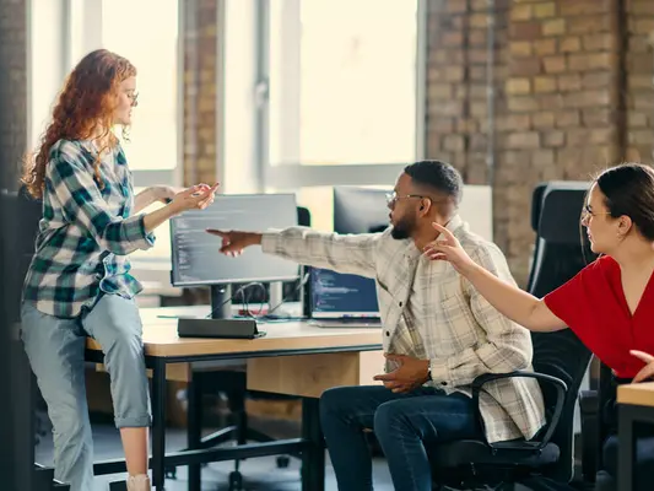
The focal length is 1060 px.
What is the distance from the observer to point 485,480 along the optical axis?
2694 millimetres

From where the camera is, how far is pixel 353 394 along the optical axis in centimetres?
291

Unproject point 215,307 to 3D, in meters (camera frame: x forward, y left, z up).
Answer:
(3.38, 0.36, -0.20)

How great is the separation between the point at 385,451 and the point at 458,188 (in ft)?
2.45

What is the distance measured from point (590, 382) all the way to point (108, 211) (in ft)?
5.37

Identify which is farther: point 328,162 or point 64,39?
point 64,39

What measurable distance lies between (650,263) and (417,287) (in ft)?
2.45

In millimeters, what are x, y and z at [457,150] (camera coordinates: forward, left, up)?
(4571, -560, 410)

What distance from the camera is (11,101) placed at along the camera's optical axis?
1.55 feet

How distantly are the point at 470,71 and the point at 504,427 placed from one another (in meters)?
2.18

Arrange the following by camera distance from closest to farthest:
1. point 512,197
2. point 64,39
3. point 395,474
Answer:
point 395,474, point 512,197, point 64,39

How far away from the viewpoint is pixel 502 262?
9.24 ft

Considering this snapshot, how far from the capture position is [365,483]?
2.83m

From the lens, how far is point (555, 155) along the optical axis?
14.0ft

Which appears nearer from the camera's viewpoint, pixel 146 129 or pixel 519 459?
pixel 519 459

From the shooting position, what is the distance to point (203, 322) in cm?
294

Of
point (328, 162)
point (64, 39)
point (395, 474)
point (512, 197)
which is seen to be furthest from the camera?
point (64, 39)

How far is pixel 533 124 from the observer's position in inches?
170

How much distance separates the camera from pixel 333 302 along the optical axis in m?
3.51

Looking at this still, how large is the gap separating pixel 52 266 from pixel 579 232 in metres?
1.47

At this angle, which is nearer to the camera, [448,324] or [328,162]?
[448,324]

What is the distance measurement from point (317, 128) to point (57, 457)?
282 centimetres

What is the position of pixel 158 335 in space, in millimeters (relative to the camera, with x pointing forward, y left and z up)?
(3009, 475, -255)
